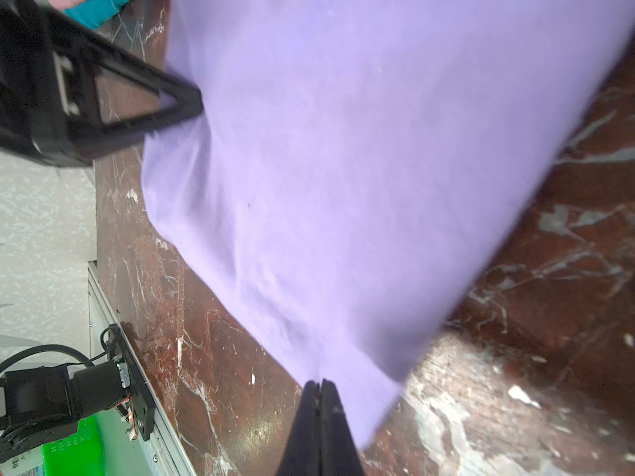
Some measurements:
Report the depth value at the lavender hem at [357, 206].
Roughly 119 mm.
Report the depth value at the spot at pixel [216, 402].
Roughly 255 mm.
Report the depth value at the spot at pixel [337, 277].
Roughly 134 mm.
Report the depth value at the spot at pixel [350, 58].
Roughly 112 mm.
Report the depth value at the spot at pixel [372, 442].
Roughly 141 mm.
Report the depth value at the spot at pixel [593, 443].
Roughly 86 mm.
